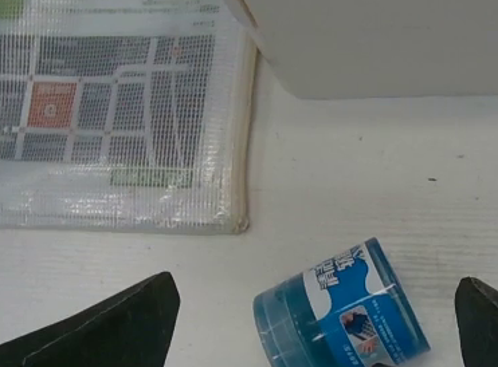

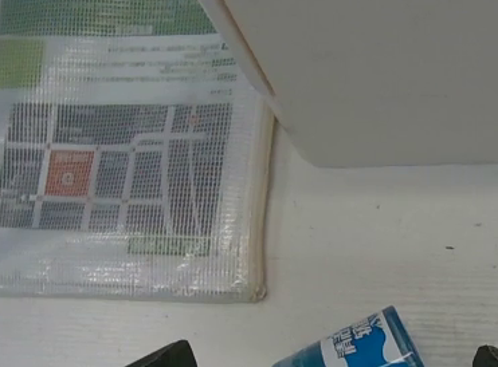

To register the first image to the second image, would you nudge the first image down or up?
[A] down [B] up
[A]

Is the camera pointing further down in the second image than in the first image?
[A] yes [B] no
[B]

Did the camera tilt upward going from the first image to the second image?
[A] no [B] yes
[B]

